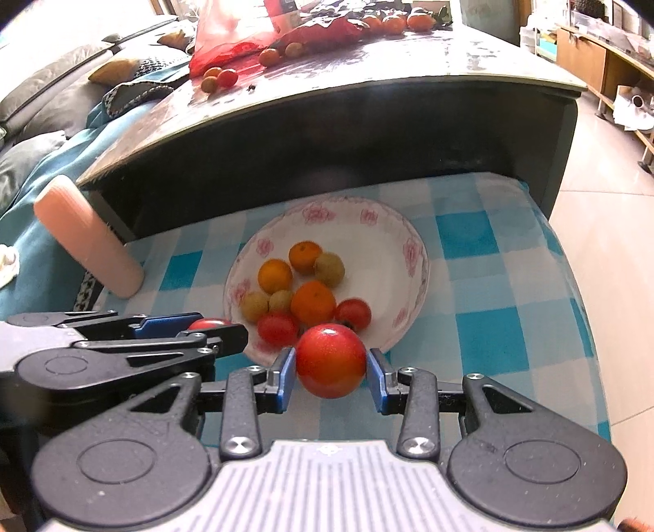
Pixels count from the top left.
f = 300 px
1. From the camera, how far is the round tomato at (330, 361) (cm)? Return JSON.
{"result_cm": 13.6}
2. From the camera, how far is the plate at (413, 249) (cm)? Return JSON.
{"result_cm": 25.1}
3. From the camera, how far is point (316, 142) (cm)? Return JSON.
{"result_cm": 28.9}
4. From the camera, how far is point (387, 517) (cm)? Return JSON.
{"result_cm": 3.8}
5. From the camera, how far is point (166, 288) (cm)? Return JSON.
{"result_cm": 34.6}
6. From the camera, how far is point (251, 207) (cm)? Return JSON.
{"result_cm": 37.4}
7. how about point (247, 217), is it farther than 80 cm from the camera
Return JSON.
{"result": false}
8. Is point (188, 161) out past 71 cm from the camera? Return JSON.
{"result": false}
